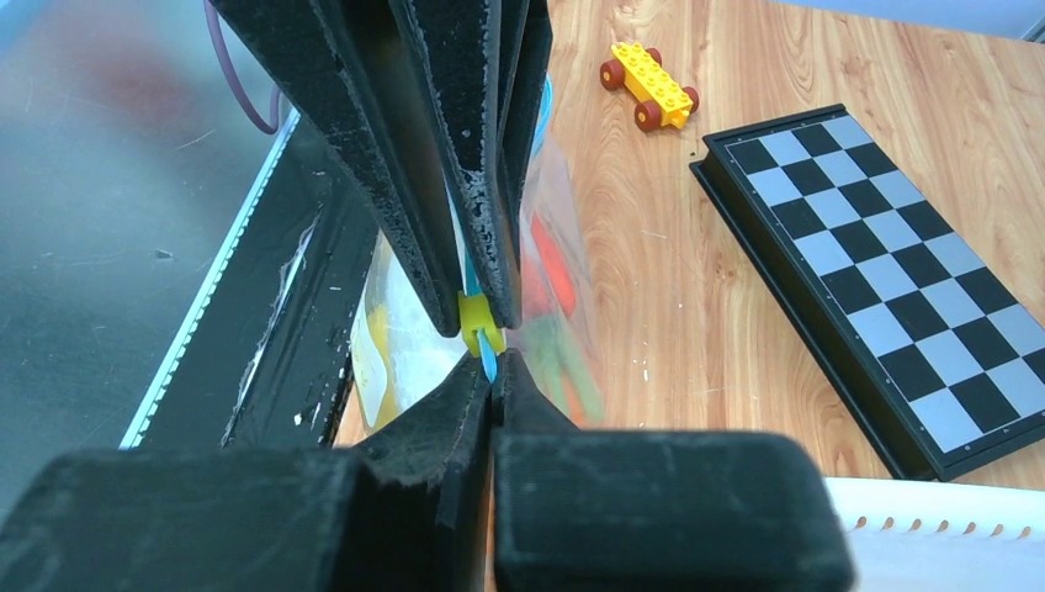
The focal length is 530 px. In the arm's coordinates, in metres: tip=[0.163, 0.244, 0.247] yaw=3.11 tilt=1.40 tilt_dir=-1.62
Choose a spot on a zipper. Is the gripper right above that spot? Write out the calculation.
Zipper: pixel (491, 360)
Spot straight below the gripper: (496, 357)
Gap right in the picture: about -0.003 m
Gap up in the picture: about -0.010 m
Picture right, in the arm's axes = (cos(yaw), sin(yaw)) = (cos(3.11), sin(3.11)) = (-1.000, 0.032)
Picture up, in the arm's axes = (-sin(yaw), cos(yaw)) = (-0.032, -1.000)
Move = gap right * picture right + gap up * picture up = -0.003 * (-1.000, 0.032) + (-0.010) * (-0.032, -1.000) = (0.003, 0.010) m
New position = tip + move = (0.163, 0.244) + (0.003, 0.010) = (0.166, 0.254) m
Length of the move = sqrt(0.003^2 + 0.010^2) = 0.010 m
Lined up (within 0.02 m)? 0.010 < 0.02, so yes
